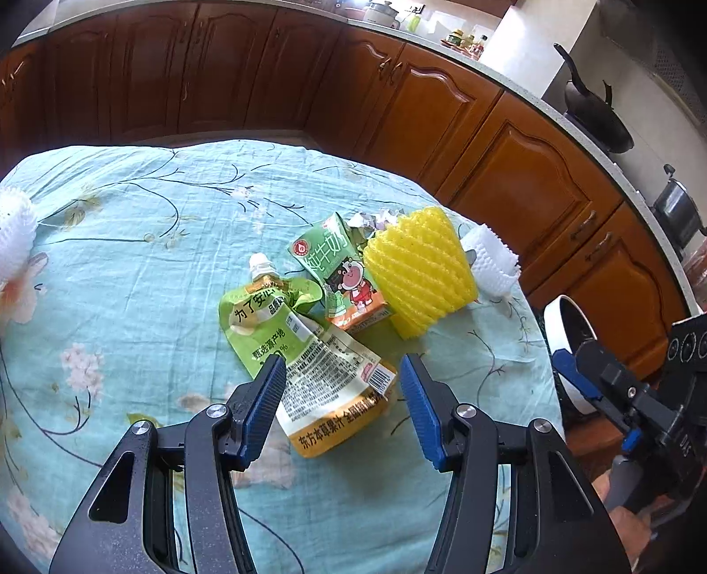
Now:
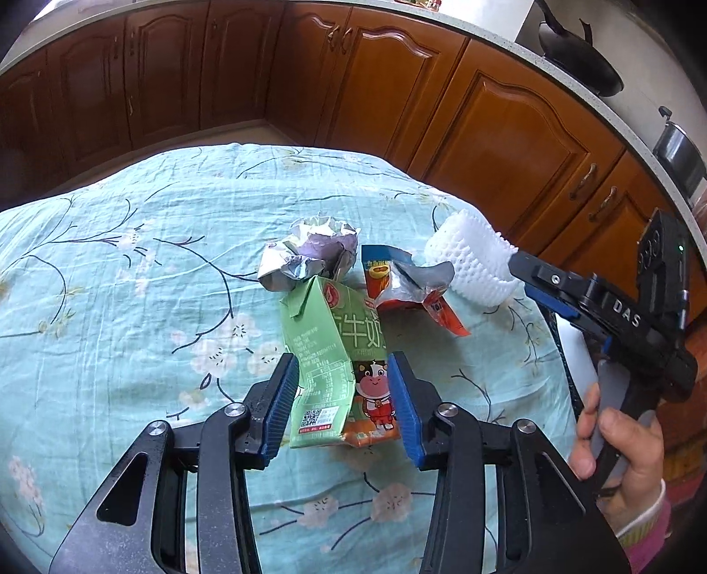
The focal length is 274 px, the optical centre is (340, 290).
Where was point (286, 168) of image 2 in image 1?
[346, 176]
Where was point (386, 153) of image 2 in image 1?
[417, 179]
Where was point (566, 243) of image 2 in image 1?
[562, 278]
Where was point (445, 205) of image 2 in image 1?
[467, 225]
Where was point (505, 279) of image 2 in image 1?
[507, 273]
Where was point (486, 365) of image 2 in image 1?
[491, 333]
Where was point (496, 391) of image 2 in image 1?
[498, 352]
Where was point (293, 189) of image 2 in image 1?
[364, 190]
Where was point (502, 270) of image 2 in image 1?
[506, 267]
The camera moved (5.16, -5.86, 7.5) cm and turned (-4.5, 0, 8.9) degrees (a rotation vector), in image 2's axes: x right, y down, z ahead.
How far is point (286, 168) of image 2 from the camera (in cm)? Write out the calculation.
In image 1: (346, 176)
Lens distortion: too large to triangulate
Depth by eye ≈ 34.1 cm
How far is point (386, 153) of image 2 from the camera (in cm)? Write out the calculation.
In image 1: (417, 179)
Lens distortion: too large to triangulate
Depth by eye ≈ 78.7 cm
